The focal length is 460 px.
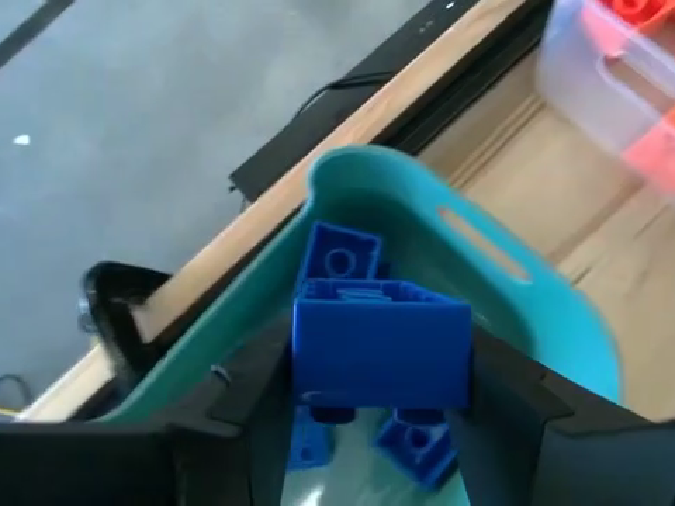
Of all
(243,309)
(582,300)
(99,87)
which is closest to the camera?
(582,300)

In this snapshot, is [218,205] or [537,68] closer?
[537,68]

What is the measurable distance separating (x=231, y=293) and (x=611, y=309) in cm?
19.2

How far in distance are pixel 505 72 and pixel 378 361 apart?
23.8 cm

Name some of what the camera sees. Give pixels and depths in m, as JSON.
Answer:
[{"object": "blue brick", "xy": [378, 345], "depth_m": 0.082}]

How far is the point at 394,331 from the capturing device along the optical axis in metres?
0.082

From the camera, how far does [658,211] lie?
0.242 m

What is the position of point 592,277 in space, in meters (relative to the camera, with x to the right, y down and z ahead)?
(0.133, 0.013, 0.240)

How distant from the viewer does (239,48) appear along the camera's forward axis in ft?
4.060

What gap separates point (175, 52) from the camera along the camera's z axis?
126.3cm

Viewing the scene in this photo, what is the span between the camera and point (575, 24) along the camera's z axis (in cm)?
19.9

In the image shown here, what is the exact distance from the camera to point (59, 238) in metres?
1.218

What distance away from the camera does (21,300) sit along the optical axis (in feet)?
3.944

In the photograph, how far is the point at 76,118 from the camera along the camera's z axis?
1.269 m

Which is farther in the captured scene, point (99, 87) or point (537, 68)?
point (99, 87)

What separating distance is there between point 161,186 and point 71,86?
17.04 inches

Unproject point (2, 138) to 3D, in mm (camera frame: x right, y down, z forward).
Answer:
(-975, -333, 1291)

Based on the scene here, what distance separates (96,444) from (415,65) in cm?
27.1
